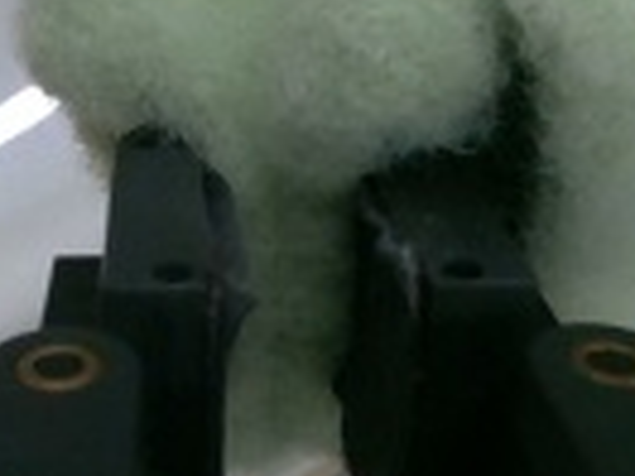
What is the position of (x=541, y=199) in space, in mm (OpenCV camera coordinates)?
(19, -4, 94)

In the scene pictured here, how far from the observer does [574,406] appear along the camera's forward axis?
0.066m

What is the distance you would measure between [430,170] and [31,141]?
142mm

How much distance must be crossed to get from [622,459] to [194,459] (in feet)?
0.096

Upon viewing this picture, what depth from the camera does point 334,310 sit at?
0.318ft

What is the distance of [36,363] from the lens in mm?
67

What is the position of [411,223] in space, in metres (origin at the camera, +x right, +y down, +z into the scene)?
(0.007, -0.001, 0.083)

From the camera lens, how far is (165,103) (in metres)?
0.087

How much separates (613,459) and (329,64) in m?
0.040

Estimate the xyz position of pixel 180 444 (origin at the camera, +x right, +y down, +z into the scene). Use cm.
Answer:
(-1.0, 1.4, 7.5)

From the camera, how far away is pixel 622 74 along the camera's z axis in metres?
0.083

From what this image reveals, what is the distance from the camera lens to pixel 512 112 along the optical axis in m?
0.091

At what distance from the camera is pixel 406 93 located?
8.7 centimetres

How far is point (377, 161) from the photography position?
0.302ft

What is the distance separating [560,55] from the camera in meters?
0.083

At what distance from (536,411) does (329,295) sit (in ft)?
0.103
